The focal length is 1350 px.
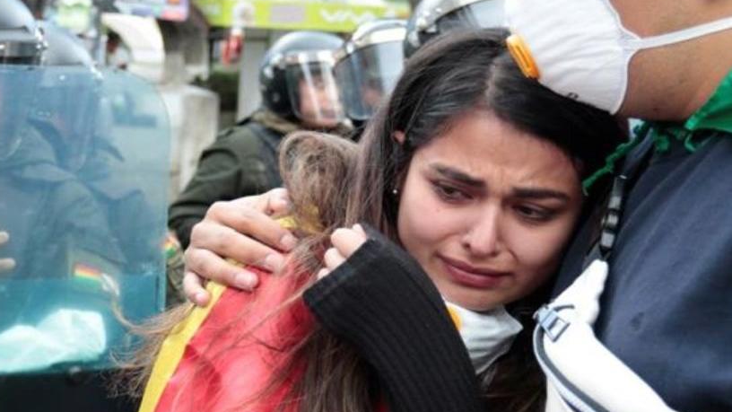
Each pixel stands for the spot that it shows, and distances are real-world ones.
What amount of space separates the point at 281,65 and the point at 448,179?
4378 mm

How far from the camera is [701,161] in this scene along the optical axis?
1780mm

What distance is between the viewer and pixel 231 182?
5880 millimetres

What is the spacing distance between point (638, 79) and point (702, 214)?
28 centimetres

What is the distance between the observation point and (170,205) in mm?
6258

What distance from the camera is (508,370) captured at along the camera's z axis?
89.7 inches

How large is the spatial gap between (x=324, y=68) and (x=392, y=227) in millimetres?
4209

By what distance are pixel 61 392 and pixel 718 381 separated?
208cm

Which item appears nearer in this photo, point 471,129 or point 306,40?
point 471,129

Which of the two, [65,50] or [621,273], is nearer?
[621,273]

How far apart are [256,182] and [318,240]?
356 cm

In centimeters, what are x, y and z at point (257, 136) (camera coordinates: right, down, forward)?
(-49, -31, 610)

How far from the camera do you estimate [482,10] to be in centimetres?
362

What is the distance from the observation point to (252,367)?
2.16 m

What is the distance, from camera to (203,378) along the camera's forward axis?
7.19 feet

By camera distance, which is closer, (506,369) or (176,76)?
(506,369)

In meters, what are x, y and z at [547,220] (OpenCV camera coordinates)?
(0.30, 0.02, 2.25)

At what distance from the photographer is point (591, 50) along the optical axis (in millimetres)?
1926

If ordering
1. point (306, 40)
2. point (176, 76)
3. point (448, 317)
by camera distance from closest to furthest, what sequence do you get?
point (448, 317) < point (306, 40) < point (176, 76)

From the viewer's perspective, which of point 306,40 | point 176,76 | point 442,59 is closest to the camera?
point 442,59

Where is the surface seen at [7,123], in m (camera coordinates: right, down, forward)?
(-0.87, -0.20, 3.30)

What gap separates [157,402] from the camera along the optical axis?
2221 millimetres

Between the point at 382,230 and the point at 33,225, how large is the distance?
128 cm
